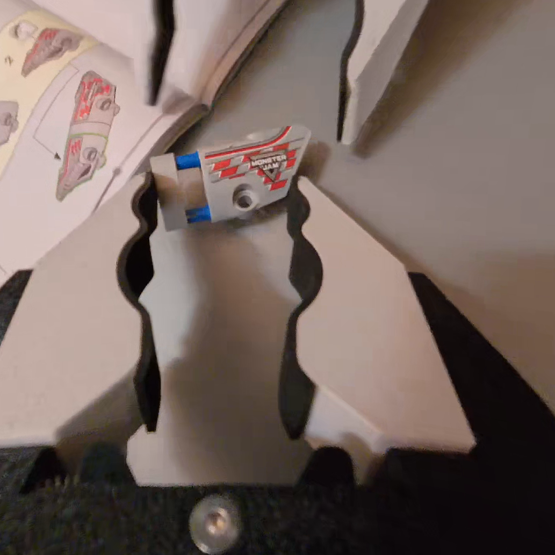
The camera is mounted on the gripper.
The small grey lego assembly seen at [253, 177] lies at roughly 13.9 centimetres from the camera.
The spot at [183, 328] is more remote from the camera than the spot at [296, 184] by 2.9 centimetres.
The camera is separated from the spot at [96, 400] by 6.7 centimetres.
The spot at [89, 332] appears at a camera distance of 7.7 centimetres.
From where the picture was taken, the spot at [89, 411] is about 6.5 centimetres away.
